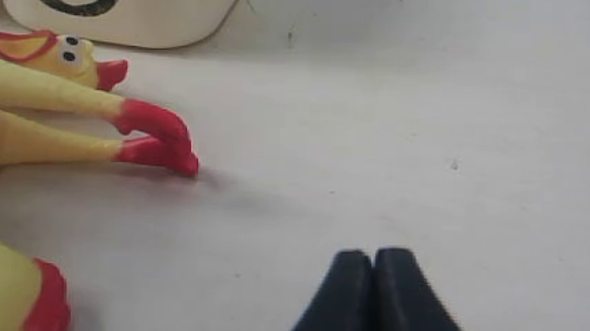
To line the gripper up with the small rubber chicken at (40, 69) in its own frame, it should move 186 mm left and 40 mm down.
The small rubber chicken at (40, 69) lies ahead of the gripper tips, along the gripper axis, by 278 mm.
